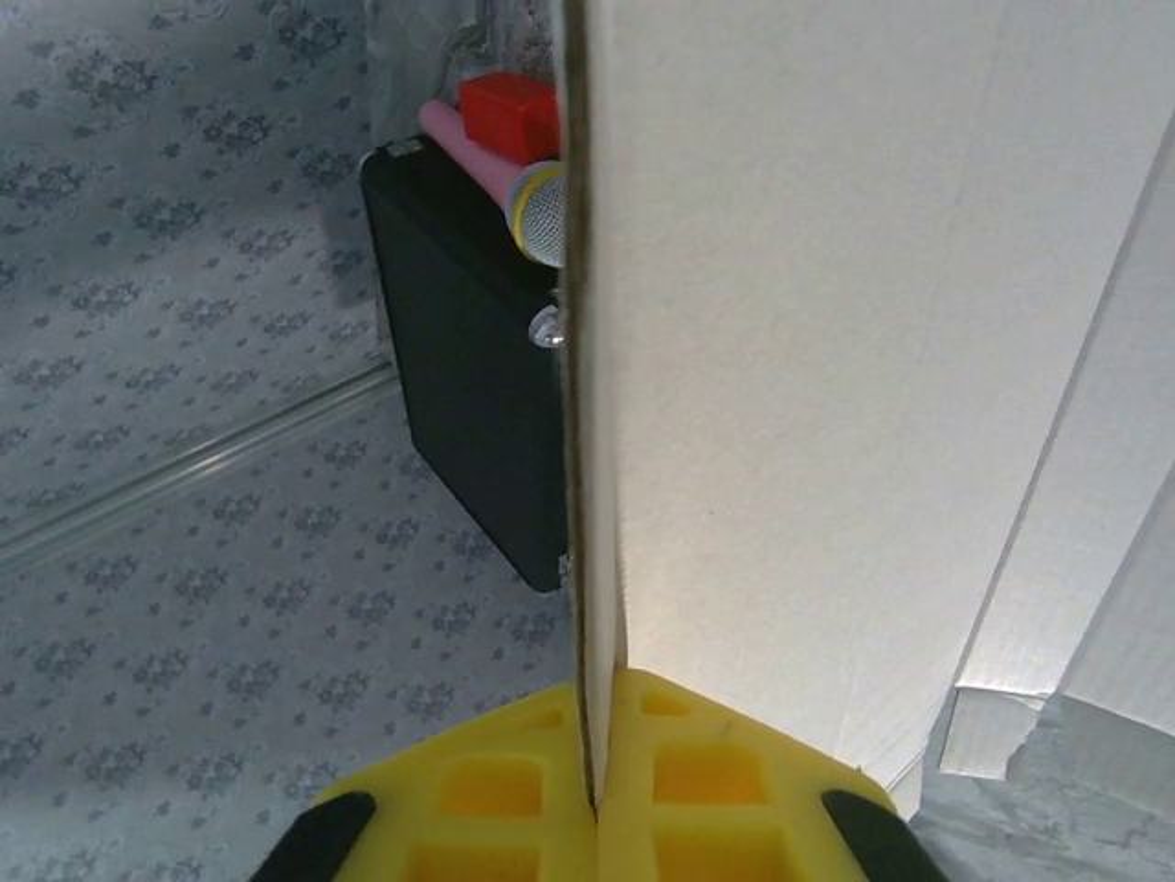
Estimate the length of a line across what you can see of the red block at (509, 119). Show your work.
Physical size ≈ 4.4 cm
Edges: (509, 74), (509, 158)
Apparent size = 158 - 74 = 84 px
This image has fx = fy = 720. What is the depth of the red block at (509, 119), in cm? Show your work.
Depth = focal length × physical size / apparent size = 720 × 4.4 / 84 = 37.7 cm
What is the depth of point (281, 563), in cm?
76.3
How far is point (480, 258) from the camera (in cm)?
38.6
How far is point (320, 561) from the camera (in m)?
0.771
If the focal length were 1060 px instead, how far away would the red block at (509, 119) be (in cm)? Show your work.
Depth = focal length × physical size / apparent size = 1060 × 4.4 / 84 = 55.5 cm
